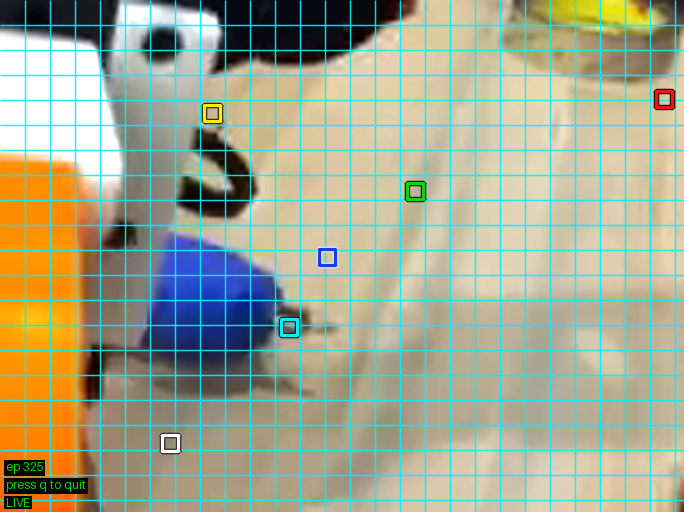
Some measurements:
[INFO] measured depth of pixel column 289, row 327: 21.2 inches.
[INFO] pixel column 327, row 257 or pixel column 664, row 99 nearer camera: Pixel column 327, row 257.
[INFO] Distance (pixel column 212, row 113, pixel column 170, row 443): 12.2 inches.
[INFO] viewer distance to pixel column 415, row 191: 26.4 inches.
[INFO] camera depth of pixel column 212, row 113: 28.7 inches.
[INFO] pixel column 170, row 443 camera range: 18.0 inches.
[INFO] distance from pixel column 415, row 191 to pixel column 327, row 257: 3.6 inches.
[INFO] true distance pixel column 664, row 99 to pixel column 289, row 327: 14.5 inches.
